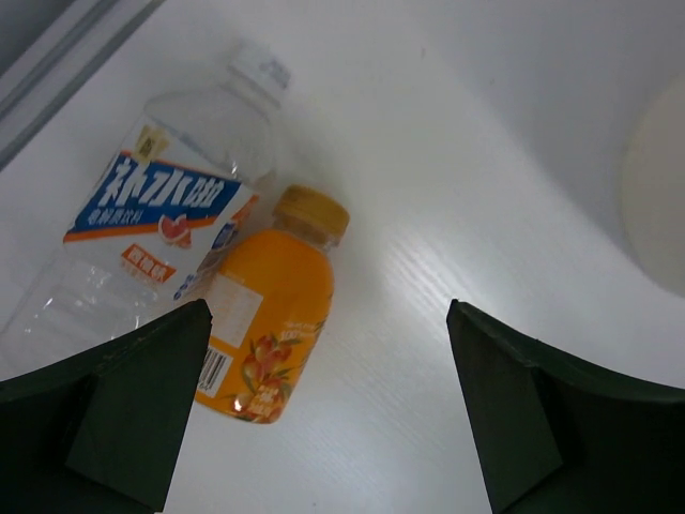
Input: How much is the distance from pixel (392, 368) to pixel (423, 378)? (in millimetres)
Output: approx. 21 millimetres
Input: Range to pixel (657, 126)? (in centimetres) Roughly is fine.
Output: approx. 25 centimetres
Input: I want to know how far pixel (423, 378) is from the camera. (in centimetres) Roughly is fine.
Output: approx. 27 centimetres
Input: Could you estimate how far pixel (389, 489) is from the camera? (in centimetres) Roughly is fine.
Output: approx. 28 centimetres
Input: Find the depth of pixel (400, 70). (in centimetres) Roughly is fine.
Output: approx. 24 centimetres
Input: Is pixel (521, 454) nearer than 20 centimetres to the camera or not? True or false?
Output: true
